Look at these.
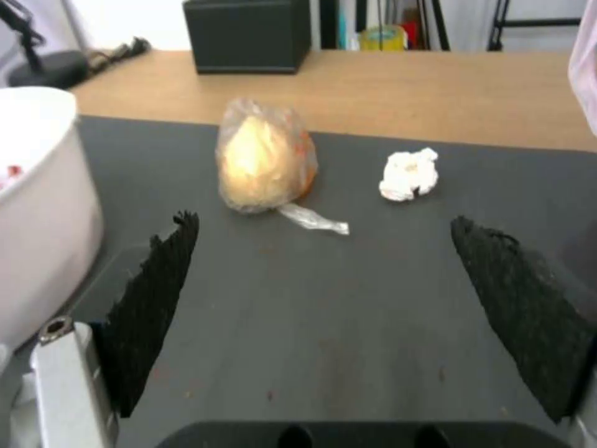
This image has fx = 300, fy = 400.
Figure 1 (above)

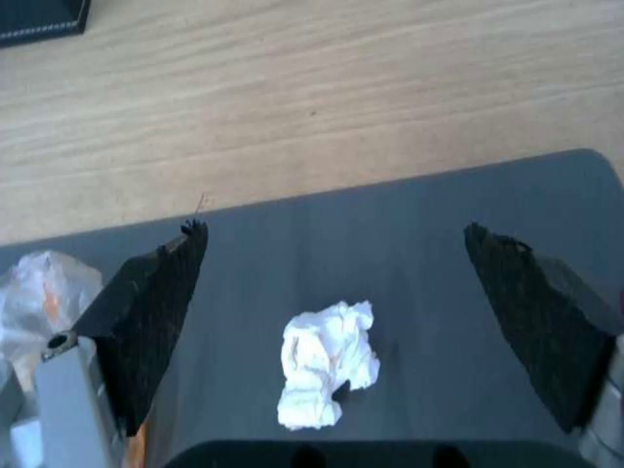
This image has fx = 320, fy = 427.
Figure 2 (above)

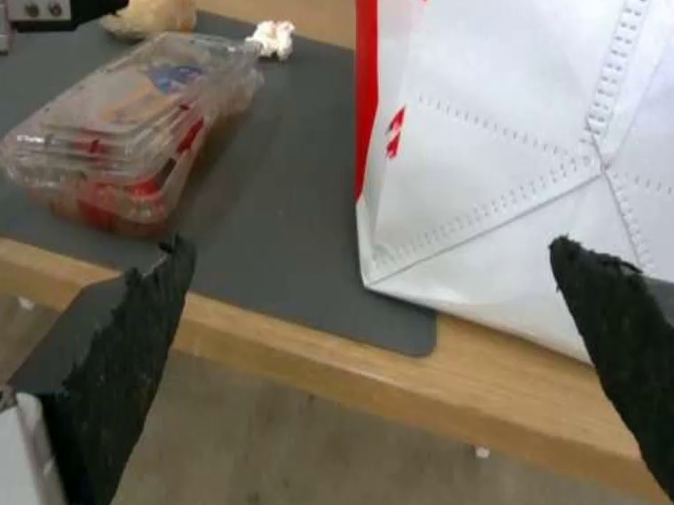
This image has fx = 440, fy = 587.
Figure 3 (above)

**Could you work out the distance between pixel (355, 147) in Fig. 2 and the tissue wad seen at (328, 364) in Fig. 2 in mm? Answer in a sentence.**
My estimate is 118 mm.

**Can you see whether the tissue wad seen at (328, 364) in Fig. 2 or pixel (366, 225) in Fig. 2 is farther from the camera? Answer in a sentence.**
Pixel (366, 225) in Fig. 2 sits farther back.

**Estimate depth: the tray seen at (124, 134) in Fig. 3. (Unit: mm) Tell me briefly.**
Depth: 284 mm.

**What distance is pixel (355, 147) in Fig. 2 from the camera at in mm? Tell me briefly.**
Approximately 221 mm.

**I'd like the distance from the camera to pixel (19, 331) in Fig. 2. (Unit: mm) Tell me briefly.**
Roughly 143 mm from the viewpoint.

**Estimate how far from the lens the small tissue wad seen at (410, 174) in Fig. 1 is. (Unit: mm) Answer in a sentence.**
It's about 286 mm away.

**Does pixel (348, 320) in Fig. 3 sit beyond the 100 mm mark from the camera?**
Yes.

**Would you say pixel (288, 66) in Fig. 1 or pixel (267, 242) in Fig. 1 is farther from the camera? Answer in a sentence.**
The farther one is pixel (288, 66) in Fig. 1.

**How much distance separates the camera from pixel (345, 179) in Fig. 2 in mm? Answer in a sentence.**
I'd estimate 212 mm.

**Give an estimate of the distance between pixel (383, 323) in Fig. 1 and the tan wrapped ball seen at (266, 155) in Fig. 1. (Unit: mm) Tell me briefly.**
Around 147 mm.

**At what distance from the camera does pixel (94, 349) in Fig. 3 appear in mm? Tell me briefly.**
Maybe 77 mm.

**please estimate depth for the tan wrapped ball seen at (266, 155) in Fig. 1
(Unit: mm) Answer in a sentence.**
I'd estimate 274 mm.

